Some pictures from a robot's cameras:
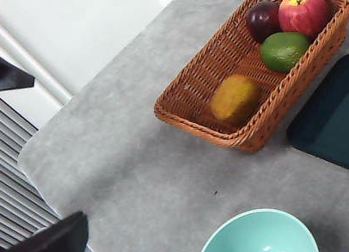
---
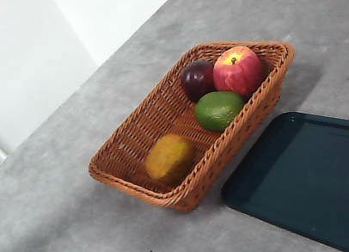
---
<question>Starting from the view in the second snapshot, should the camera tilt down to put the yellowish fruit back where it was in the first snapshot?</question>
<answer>Yes</answer>
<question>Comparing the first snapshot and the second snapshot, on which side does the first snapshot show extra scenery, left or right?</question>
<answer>Left</answer>
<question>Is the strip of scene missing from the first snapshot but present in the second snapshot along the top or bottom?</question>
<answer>Top</answer>
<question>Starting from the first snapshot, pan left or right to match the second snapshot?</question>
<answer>Right</answer>
